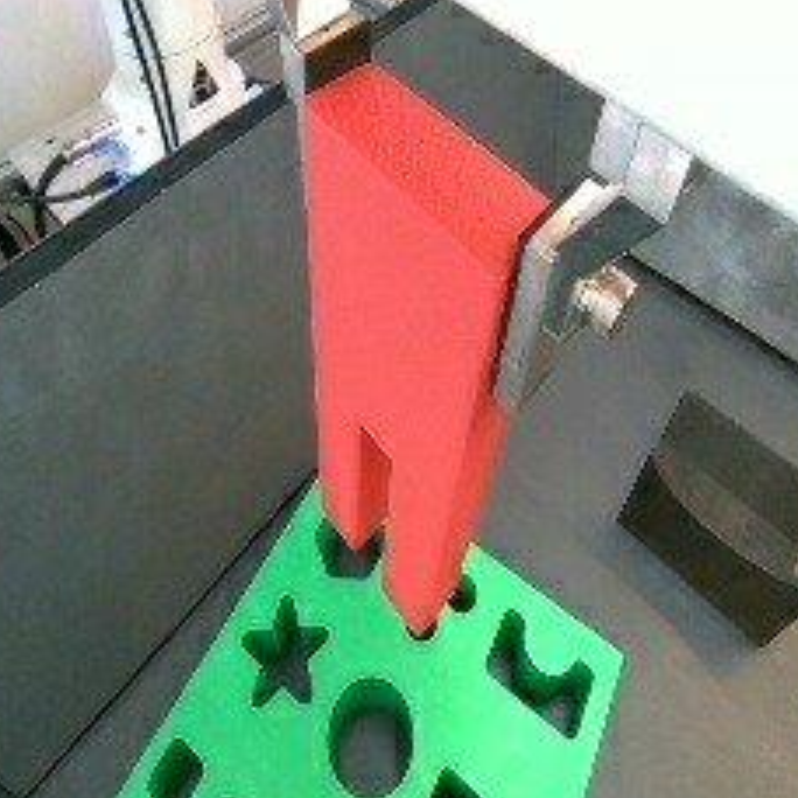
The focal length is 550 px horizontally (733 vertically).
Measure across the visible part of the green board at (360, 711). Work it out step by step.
Physical span ~ 24.0 cm
Opposite edges: (206, 652), (582, 796)
Span in the image = sqrt((582 - 206)**2 + (796 - 652)**2) = 403 px
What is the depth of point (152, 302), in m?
0.403
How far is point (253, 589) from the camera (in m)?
0.377
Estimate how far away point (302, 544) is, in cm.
39.3
